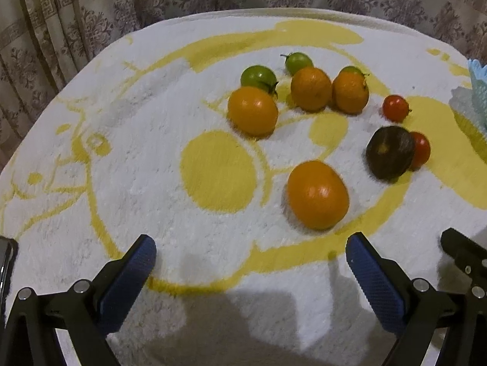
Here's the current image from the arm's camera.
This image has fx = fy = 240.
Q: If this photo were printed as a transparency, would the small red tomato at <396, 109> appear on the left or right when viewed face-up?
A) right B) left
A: A
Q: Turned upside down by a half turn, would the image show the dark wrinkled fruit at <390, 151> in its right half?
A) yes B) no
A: B
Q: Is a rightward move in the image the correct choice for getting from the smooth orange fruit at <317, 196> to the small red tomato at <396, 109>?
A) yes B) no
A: A
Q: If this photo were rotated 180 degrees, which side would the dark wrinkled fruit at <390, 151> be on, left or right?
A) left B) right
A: A
